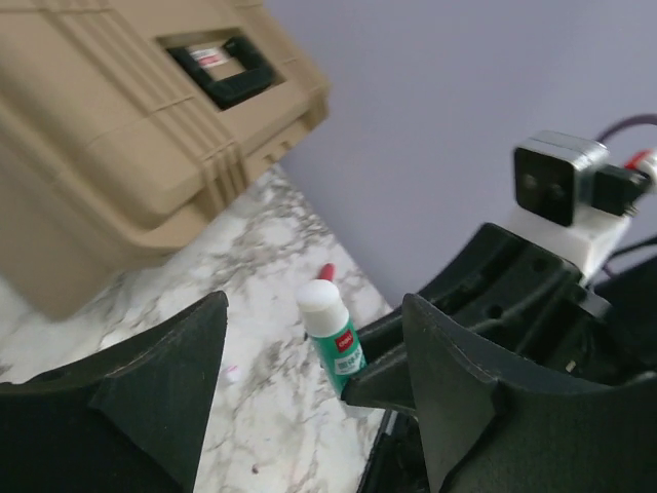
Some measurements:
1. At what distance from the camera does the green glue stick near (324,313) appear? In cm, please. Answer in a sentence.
From where the picture was taken, the green glue stick near (324,313) is about 16.2 centimeters away.
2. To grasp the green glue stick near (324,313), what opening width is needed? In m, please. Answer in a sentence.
The green glue stick near (324,313) is approximately 0.019 meters in width.
